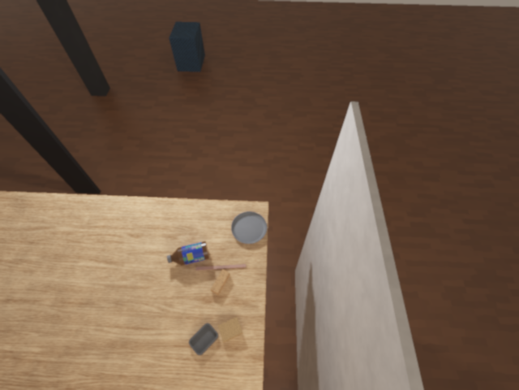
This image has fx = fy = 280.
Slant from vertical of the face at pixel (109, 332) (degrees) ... 90
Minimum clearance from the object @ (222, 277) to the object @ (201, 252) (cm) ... 6.6
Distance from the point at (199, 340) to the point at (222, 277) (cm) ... 20.9
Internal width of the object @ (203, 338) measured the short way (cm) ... 5.1
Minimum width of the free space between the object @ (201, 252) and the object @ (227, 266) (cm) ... 1.9
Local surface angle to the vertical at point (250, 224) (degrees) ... 90
